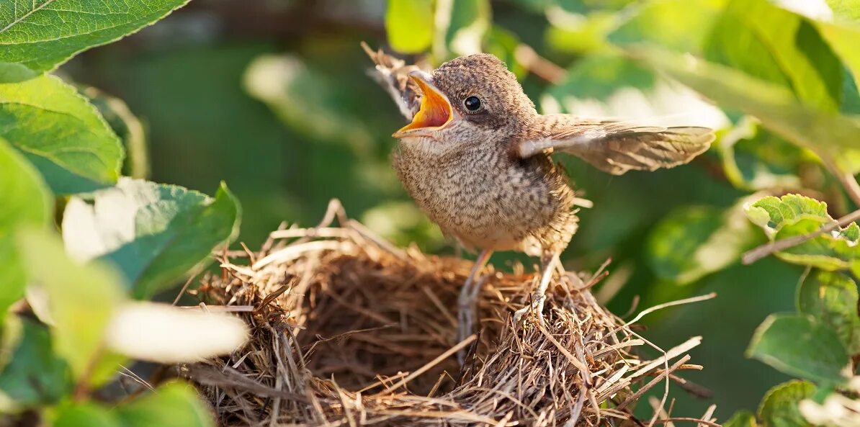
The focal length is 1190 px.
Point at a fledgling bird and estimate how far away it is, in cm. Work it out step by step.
Pixel: (506, 159)
Opposite edges: (395, 133), (687, 161)
Apparent size = √((687 − 395)² + (161 − 133)²) = 293 px
Actual size ≈ 6.7 cm
Depth = focal length × actual size ÷ apparent size = 1190 × 6.7 ÷ 293 = 27.2 cm
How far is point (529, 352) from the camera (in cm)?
25.6
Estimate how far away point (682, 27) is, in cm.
30.3
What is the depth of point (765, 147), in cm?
31.3
